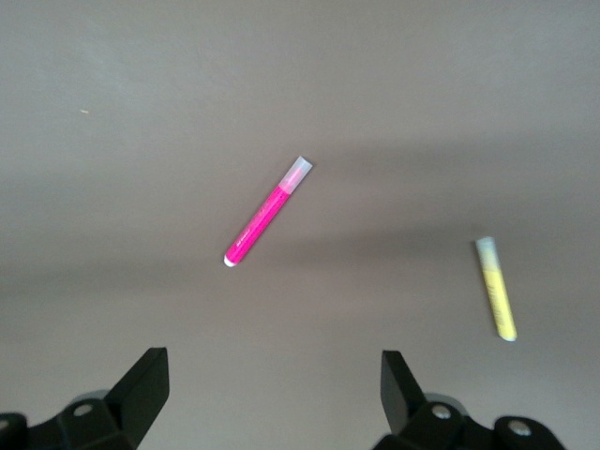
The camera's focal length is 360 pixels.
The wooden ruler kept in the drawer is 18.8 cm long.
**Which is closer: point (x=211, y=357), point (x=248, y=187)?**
Point (x=248, y=187) is in front.

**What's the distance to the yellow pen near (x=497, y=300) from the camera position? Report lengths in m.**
0.401 m.

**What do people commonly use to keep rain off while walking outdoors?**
An umbrella

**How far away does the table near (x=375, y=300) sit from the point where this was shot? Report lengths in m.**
Its depth is about 0.402 m.

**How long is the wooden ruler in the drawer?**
18.8 cm

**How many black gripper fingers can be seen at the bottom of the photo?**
There are two black gripper fingers.

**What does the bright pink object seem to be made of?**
Plastic

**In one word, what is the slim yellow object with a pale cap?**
Marker

